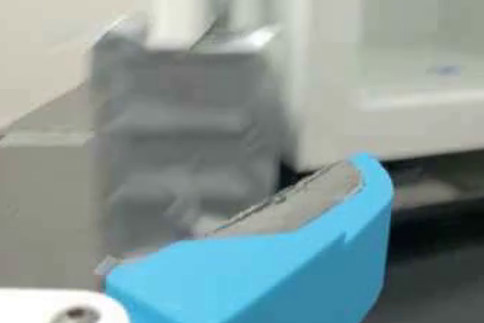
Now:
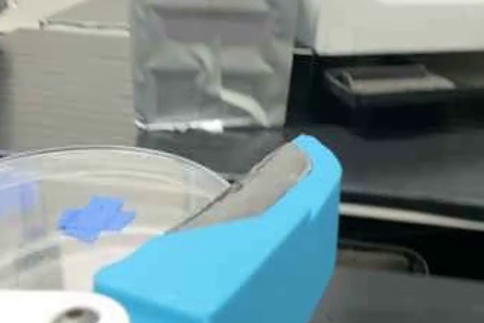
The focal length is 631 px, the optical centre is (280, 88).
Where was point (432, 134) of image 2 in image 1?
[433, 252]
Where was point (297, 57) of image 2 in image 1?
[282, 167]
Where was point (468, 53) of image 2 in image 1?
[460, 151]
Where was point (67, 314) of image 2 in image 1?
on the gripper
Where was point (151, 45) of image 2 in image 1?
[117, 174]
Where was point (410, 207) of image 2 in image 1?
out of view
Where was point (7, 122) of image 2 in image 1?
out of view
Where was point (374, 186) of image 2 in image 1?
out of view
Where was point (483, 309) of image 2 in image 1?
out of view
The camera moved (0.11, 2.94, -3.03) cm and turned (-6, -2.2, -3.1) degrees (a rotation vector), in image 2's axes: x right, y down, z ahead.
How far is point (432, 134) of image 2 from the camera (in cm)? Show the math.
Match in image 1: (433, 252)
Lens distortion: small
Without the rotation = (433, 252) rotated by (6, 2.2, 3.1) degrees = (448, 193)
Parallax in y = 193 - 134 = 59 px
Pixels from centre = 193 - 88 = 105 px
Depth = (focal length * move down - pixels from centre * move ahead) / parallax = (631 * 2.94 - 105 * (-3.03)) / 59 = (1855.14 - (-318.15)) / 59 = 2173.29 / 59 = 36.8 cm
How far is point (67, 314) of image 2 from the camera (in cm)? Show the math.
Match in image 1: it moves with the camera, so can't triangulate
Depth by eye ≈ 6.9 cm
